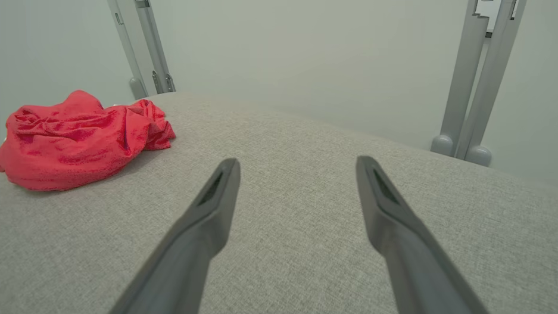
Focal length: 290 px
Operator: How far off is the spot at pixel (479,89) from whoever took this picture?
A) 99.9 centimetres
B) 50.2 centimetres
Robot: B
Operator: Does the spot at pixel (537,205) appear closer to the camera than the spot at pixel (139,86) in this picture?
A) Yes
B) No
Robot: A
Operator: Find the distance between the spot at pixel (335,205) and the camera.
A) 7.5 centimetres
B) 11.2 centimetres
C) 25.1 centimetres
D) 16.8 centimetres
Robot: C
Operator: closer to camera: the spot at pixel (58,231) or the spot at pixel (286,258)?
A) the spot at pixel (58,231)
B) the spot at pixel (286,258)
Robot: B
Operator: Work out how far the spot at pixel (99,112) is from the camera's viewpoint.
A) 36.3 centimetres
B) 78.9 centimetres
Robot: A
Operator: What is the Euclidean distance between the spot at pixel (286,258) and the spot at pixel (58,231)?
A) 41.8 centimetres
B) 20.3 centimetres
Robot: B
